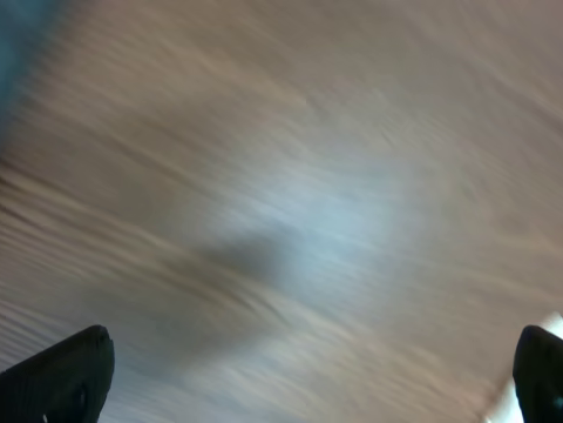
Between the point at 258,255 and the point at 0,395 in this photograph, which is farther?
the point at 258,255

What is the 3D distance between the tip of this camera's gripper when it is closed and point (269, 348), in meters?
0.159

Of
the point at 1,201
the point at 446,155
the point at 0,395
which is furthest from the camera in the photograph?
the point at 446,155

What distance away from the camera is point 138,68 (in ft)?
0.778

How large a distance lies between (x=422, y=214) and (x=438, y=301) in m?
0.063

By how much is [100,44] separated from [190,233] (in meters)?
0.125

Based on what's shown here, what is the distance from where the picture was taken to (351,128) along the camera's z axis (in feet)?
0.844

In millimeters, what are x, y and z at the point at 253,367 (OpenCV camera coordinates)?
(-17, 98, 242)

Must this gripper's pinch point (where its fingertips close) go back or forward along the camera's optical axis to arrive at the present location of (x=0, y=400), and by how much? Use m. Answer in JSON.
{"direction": "back", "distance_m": 0.030}

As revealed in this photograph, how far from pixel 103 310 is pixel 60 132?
0.107 m

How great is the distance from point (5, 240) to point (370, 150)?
0.743 ft

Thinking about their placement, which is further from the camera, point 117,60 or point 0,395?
point 117,60

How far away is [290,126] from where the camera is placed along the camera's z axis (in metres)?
0.251

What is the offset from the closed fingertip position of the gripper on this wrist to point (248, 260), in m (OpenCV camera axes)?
(-0.026, -0.003, 0.149)

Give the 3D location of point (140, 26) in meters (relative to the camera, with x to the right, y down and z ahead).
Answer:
(-0.086, -0.113, 0.238)

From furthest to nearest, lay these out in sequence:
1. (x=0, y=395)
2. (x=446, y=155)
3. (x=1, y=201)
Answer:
(x=446, y=155)
(x=1, y=201)
(x=0, y=395)

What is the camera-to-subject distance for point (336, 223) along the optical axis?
25.4 cm

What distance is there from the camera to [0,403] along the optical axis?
0.065 meters

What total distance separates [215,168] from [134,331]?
0.109m

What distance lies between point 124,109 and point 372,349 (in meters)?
0.220

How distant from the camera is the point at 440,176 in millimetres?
267

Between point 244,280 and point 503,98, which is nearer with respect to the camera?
point 244,280

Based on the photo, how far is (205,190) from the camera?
241 millimetres

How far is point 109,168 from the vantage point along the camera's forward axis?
0.233 m

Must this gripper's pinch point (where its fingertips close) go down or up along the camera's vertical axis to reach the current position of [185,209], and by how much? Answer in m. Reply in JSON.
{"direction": "up", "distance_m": 0.035}

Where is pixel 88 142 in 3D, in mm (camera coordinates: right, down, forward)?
(-113, -40, 231)

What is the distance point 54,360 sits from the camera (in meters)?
0.077
